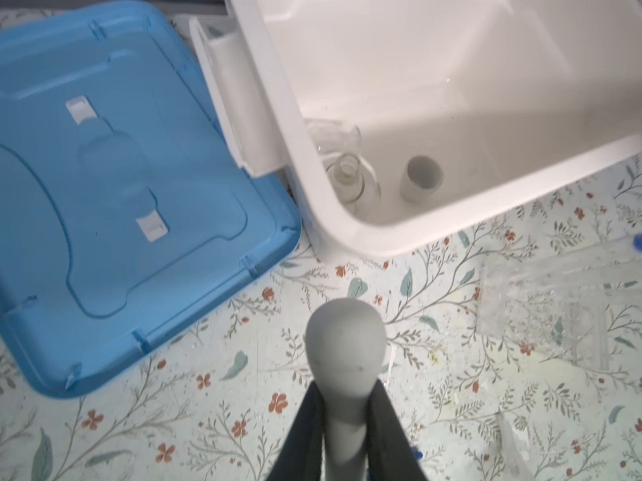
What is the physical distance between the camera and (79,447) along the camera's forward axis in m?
0.230

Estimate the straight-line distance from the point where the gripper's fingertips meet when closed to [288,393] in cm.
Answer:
18.4

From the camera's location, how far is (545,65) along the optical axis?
267mm

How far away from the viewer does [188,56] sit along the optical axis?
1.069ft

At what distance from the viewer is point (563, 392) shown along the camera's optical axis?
0.283 m

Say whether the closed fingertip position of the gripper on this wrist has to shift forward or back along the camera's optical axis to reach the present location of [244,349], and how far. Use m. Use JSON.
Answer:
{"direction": "forward", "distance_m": 0.167}

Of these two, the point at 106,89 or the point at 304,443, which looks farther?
the point at 106,89

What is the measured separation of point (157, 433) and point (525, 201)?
0.314 metres

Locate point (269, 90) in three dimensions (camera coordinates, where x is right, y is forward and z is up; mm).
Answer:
(-24, 132, 67)

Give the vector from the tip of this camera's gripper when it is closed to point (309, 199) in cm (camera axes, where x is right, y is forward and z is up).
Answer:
(-1.2, 2.7, 6.8)

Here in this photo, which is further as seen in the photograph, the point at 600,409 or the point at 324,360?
the point at 600,409

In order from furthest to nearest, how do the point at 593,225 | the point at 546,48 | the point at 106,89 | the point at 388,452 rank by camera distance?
1. the point at 593,225
2. the point at 106,89
3. the point at 546,48
4. the point at 388,452

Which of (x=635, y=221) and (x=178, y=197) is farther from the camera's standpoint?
(x=635, y=221)

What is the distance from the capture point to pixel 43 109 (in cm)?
29.3

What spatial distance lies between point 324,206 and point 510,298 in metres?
0.301

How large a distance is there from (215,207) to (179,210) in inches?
1.29

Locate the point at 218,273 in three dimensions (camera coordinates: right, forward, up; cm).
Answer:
(-9.7, 27.0, -3.0)

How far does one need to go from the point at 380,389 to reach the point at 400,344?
211 mm

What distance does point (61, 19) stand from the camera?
1.009ft

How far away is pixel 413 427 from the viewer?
25.8 centimetres

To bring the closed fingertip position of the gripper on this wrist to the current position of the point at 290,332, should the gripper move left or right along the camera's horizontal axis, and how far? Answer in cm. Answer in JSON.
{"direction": "left", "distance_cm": 3.6}

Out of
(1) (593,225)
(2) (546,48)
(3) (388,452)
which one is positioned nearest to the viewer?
(3) (388,452)

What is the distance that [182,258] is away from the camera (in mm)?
270

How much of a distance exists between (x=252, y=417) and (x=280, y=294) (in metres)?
0.103

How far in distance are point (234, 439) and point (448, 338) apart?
22.7cm

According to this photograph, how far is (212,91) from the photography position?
5.99 inches

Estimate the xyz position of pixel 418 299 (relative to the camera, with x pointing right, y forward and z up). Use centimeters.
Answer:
(10.9, 29.2, -6.1)
